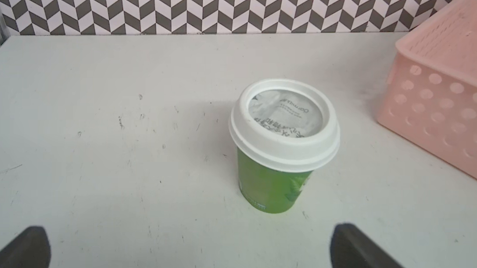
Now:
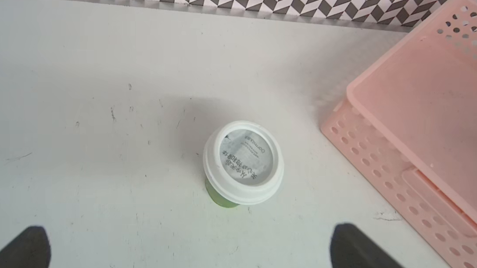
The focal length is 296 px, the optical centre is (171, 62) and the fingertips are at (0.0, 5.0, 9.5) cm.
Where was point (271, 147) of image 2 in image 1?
[317, 102]
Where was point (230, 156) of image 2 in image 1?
[264, 120]
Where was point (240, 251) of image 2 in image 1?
out of view
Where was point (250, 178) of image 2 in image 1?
[295, 137]
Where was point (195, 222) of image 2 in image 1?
[231, 233]
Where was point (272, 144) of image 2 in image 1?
[317, 98]
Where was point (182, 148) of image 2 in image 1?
[205, 150]
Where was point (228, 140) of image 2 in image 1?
[258, 103]
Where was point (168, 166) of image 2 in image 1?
[189, 170]
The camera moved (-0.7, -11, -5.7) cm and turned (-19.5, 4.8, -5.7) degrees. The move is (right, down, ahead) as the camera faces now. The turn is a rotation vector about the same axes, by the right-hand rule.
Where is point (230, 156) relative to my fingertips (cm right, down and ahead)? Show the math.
Match in image 1: (264, 120)
Lens distortion: small
Without the rotation = (264, 120) rotated by (19.5, -4.8, 5.7) degrees = (235, 26)
Parallax in y = 26 - 156 = -130 px
Pixels from centre = 26 - 62 = -36 px
Depth = (focal length * move down - pixels from centre * move ahead) / parallax = (296 * (-11) - (-36) * (-5.7)) / (-130) = (-3256 - 205.2) / (-130) = -3461.2 / (-130) = 26.6 cm
Right of the camera ≈ 5.2 cm
Down from the camera ≈ 7.9 cm
Offset = (right, down, depth) - fingertips = (5.2, 7.9, 26.6) - (0.0, 5.0, 9.5) = (5.2, 2.9, 17.1) cm
Is that point where the fingertips would close? no
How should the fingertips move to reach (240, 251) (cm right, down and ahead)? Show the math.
Match in image 1: out of view, so can't triangulate
Depth by eye ≈ 29.0 cm
Right of the camera ≈ 6.6 cm
Down from the camera ≈ 17.3 cm
Offset = (right, down, depth) - fingertips = (6.6, 17.3, 29.0) - (0.0, 5.0, 9.5) = (6.6, 12.3, 19.5) cm
Is that point where the fingertips would close? no
